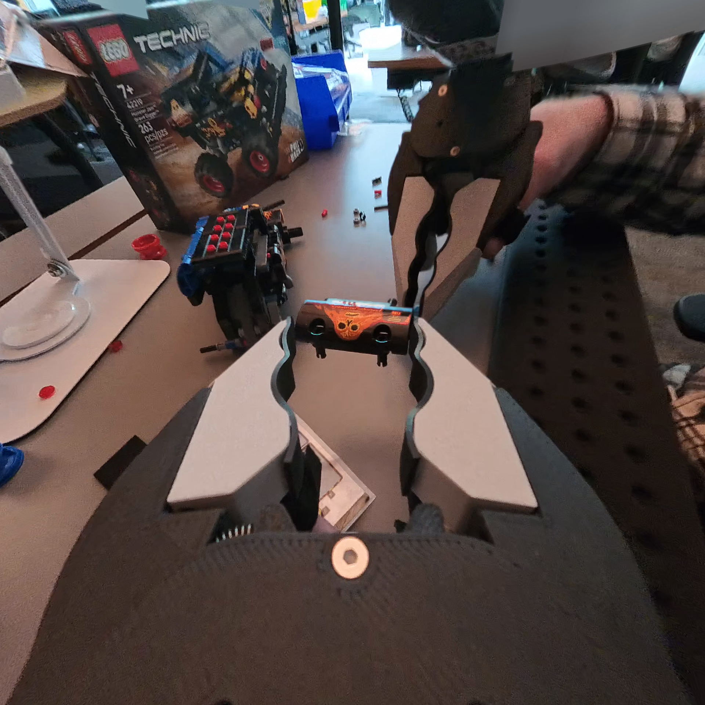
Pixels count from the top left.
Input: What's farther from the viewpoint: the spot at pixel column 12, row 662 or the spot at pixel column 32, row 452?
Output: the spot at pixel column 32, row 452
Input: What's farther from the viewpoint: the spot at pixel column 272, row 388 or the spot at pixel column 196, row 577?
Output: the spot at pixel column 272, row 388
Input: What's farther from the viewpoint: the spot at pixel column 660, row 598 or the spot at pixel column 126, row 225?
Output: the spot at pixel column 126, row 225
